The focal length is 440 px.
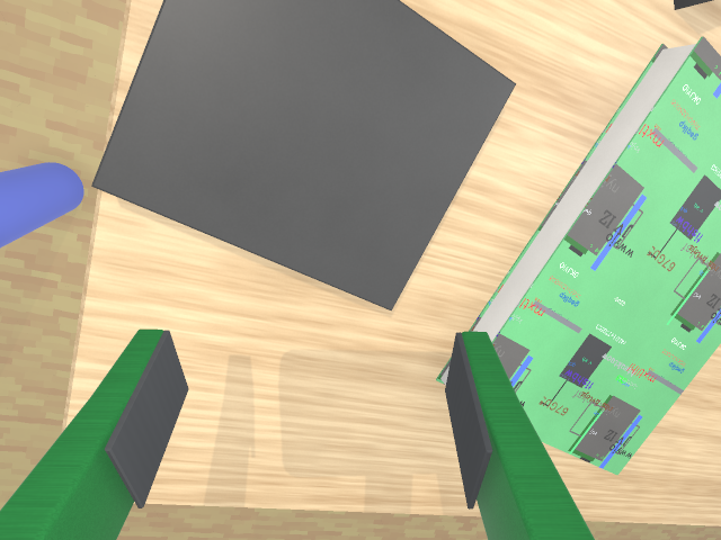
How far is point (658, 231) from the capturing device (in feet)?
0.707

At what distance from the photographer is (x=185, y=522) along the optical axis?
1.076m

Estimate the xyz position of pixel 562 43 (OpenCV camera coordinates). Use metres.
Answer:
(0.089, -0.100, 0.196)

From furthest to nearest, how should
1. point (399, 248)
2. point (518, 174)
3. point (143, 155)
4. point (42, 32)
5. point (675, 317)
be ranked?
1. point (42, 32)
2. point (675, 317)
3. point (518, 174)
4. point (399, 248)
5. point (143, 155)

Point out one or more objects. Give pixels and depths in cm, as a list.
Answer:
- box (304, 132): 16.0 cm
- book (622, 271): 21.8 cm

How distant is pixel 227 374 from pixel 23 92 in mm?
800

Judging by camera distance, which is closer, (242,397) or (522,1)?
(522,1)

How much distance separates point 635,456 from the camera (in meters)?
0.297

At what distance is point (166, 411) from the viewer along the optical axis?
10.4 centimetres

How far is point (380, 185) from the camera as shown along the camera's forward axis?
172 mm

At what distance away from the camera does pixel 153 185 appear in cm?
15.3

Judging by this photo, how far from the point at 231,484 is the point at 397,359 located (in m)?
0.106

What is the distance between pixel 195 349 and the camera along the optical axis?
0.199 metres

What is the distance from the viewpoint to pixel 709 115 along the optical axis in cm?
20.2

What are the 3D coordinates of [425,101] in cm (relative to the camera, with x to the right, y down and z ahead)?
(2.4, -6.3, 16.7)

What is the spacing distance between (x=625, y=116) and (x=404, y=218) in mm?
121

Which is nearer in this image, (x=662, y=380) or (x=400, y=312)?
(x=400, y=312)

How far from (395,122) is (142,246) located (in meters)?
0.112
